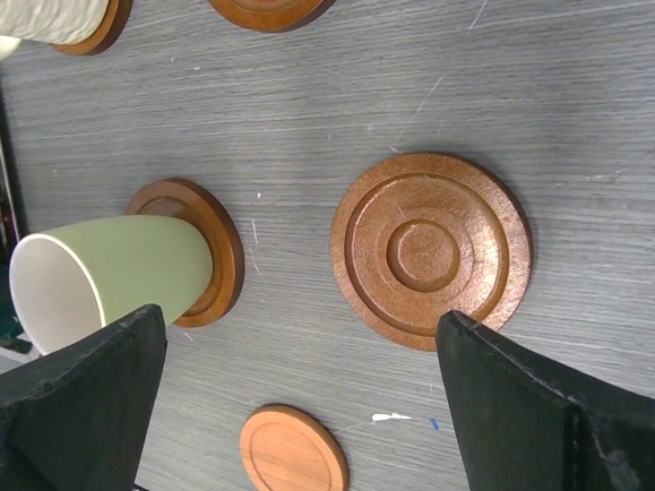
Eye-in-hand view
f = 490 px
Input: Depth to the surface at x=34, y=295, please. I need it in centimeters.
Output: About 28.3 centimeters.
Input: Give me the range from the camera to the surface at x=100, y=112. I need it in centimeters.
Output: About 36.5 centimeters.
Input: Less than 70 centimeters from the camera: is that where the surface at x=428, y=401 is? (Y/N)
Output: Y.
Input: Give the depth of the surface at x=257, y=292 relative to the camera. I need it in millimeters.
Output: About 336 millimeters.
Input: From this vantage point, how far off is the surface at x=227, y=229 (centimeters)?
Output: About 32.6 centimeters.
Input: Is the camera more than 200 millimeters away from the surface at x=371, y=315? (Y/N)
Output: Y.
